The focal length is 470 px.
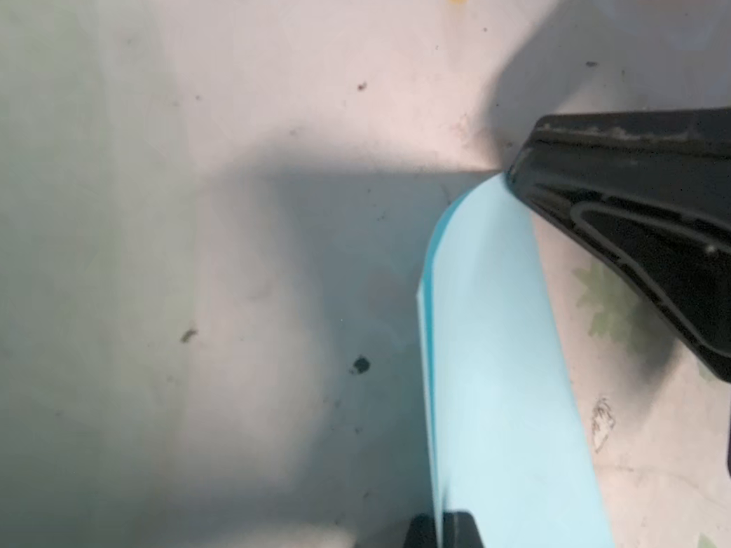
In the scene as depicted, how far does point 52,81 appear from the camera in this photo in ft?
0.220

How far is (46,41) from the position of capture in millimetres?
66

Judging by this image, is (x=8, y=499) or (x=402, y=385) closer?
(x=8, y=499)

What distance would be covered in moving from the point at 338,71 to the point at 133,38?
2.9 cm

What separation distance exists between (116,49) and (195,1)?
0.013 m

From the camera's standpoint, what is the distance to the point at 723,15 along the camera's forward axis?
0.414ft

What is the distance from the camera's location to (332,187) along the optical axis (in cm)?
8.2

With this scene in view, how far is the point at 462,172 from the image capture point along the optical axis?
92mm

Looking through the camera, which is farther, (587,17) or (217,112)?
(587,17)

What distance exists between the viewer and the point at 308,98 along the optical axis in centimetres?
7.9

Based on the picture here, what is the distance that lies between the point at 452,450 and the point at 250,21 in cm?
8.1

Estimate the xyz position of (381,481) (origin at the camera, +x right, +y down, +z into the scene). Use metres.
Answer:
(0.004, 0.037, 0.091)

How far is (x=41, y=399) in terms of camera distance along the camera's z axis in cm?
7.0

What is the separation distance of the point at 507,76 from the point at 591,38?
0.096 feet

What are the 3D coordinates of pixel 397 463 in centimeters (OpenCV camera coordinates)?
(0.7, 3.4, 9.2)

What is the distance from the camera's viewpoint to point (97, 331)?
72mm

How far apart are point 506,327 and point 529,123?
1.67 inches

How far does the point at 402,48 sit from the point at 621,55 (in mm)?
64

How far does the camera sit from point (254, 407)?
81mm

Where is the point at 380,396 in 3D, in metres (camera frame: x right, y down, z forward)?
(0.004, 0.021, 0.090)

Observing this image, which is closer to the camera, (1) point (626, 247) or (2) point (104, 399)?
(2) point (104, 399)
